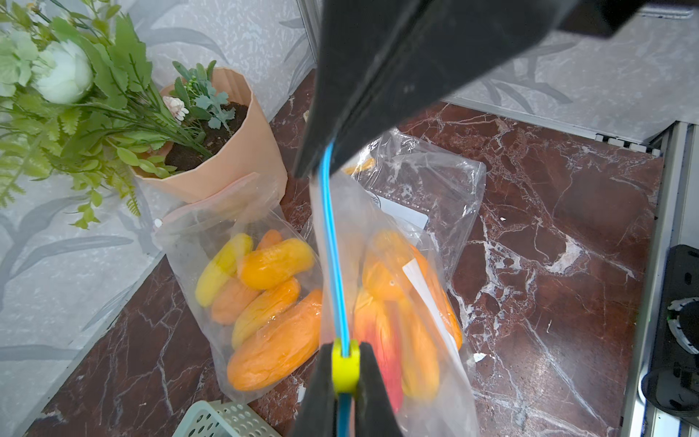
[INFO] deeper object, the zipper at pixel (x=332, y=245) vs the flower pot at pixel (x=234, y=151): the flower pot
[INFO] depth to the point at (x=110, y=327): 444 millimetres
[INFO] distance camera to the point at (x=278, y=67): 593 millimetres
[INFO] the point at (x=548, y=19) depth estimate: 42 millimetres
